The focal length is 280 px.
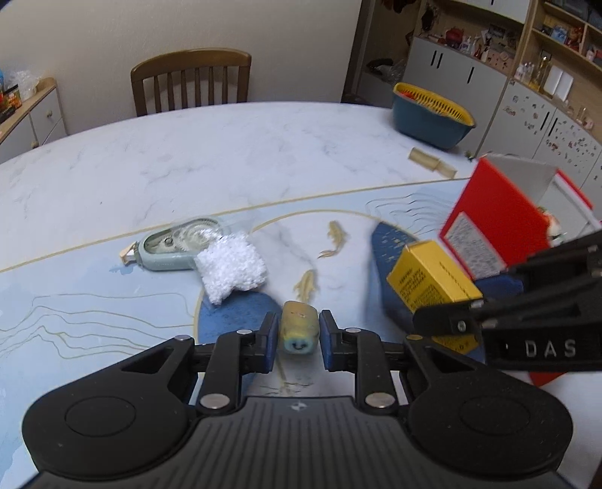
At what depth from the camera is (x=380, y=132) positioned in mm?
470

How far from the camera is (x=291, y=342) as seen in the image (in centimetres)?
13.7

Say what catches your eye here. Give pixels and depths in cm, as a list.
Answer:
- small yellow tube (299, 326): 14.2 cm

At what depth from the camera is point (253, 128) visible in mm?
405

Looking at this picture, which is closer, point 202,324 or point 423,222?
point 202,324

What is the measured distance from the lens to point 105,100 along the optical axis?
2.600 feet

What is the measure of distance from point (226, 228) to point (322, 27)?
1210mm

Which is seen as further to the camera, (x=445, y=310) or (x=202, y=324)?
(x=202, y=324)

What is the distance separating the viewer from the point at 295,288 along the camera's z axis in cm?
22.6

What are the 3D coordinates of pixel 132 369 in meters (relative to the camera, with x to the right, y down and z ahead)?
(-0.052, 0.037, 0.071)

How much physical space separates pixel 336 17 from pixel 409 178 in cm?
109.0

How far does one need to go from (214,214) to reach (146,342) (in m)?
0.141

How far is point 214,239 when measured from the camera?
0.221 meters

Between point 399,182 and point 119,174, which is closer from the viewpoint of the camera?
point 119,174

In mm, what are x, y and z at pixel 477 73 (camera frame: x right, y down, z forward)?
(1345, -1327, 1482)

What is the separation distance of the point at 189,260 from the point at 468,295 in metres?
0.200

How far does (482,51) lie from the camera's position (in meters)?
1.527

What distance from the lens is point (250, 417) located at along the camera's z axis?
0.053 meters
